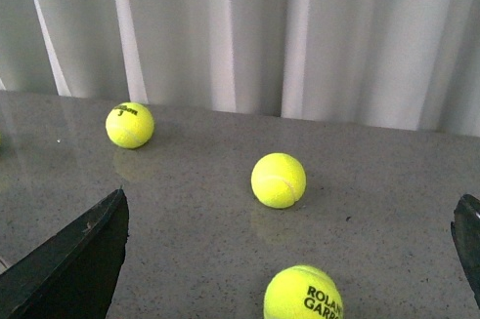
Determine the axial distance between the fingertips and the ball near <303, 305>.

11.1 cm or so.

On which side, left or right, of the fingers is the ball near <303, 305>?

For the ball near <303, 305>, it's right.

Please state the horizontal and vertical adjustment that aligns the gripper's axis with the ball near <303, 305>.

The gripper should go 3.1 cm right and 20.9 cm down.

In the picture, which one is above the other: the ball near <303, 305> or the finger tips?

The finger tips appear above the ball near <303, 305> in the picture.

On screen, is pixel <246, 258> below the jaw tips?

Yes.

